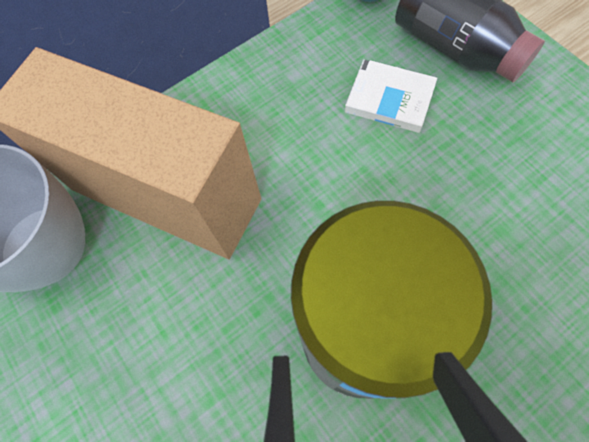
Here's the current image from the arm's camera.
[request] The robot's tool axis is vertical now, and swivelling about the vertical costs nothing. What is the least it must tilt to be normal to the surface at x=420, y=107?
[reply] 0°.
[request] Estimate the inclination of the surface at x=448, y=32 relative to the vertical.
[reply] 22°.
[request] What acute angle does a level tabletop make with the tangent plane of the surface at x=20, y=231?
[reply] 0°.
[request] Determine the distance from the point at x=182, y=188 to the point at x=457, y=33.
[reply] 21.3 cm.
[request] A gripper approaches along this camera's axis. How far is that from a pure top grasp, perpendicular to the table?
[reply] 22°.
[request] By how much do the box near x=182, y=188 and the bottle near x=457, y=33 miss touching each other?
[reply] 16.1 cm.
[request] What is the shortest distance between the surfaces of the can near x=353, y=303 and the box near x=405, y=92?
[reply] 11.0 cm.
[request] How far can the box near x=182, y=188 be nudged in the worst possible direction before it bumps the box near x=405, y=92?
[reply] 8.7 cm.
